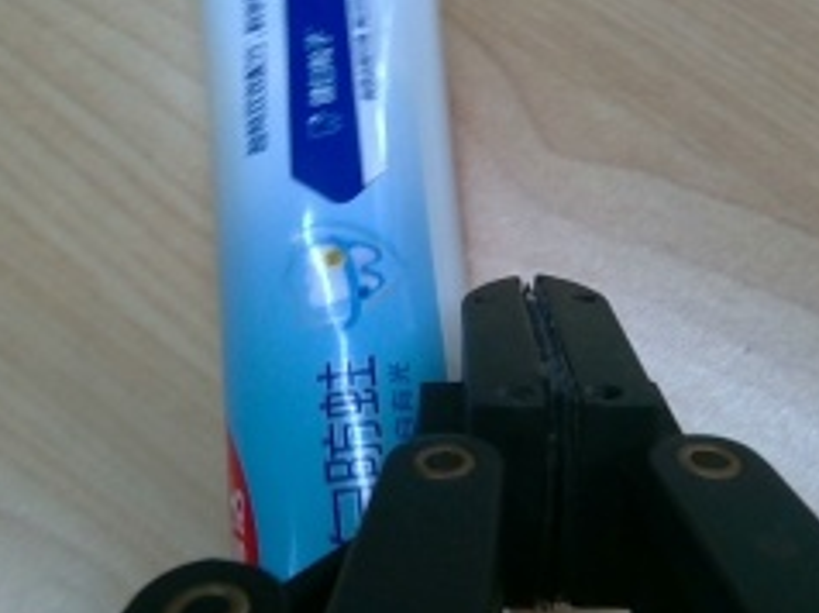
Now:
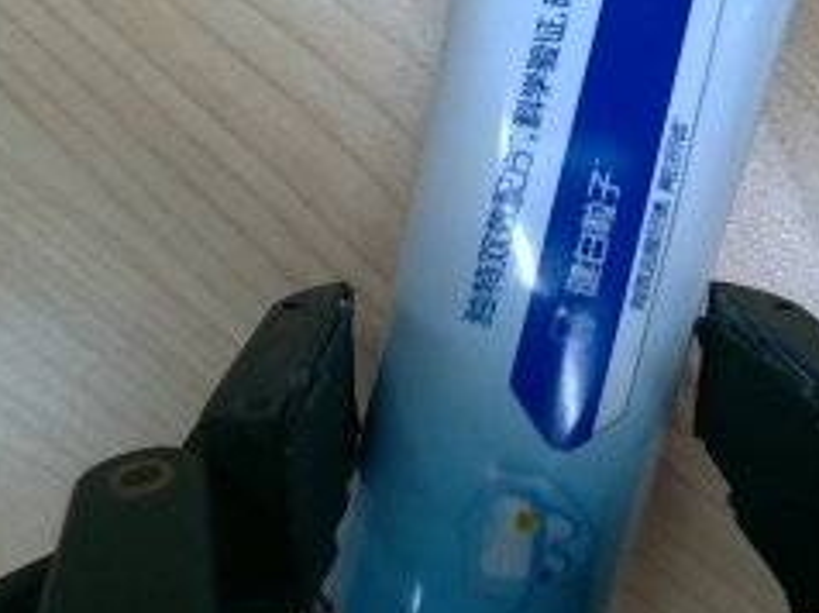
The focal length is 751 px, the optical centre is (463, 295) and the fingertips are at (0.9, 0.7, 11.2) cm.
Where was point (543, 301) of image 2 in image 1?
[298, 118]
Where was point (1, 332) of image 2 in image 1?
out of view
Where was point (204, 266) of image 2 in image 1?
[61, 211]
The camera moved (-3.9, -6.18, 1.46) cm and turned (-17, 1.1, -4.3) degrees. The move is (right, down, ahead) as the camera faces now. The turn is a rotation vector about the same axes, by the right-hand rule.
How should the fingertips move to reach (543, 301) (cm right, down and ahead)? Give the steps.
In image 1: (298, 118)
Lens distortion: small
Corrected for the turn = (298, 118) rotated by (17, -1.1, 4.3) degrees = (285, -160)
Parallax in y = -160 - 301 = -461 px
Pixels from centre = -160 - 295 = -455 px
Depth = (focal length * move down - pixels from centre * move ahead) / parallax = (751 * (-6.18) - (-455) * 1.46) / (-461) = (-4641.18 - (-664.3)) / (-461) = -3976.88 / (-461) = 8.6 cm
Right of the camera = (x - centre x) * depth / focal length = (543 - 463) * 8.6 / 751 = 0.9 cm
Down from the camera = (y - centre y) * depth / focal length = (301 - 295) * 8.6 / 751 = 0.1 cm
Offset = (right, down, depth) - fingertips = (0.9, 0.1, 8.6) - (0.9, 0.7, 11.2) = (0.0, -0.6, -2.6) cm
Is that point where the fingertips would close? maybe
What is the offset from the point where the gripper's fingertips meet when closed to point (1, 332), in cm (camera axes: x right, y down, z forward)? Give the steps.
In image 1: out of view, so can't triangulate
Estimated depth: about 12.5 cm
Right of the camera = (x - centre x) * depth / focal length = (1 - 463) * 12.5 / 751 = -7.7 cm
Down from the camera = (y - centre y) * depth / focal length = (332 - 295) * 12.5 / 751 = 0.6 cm
Offset = (right, down, depth) - fingertips = (-7.7, 0.6, 12.5) - (0.9, 0.7, 11.2) = (-8.6, -0.1, 1.3) cm
Is that point where the fingertips would close? no
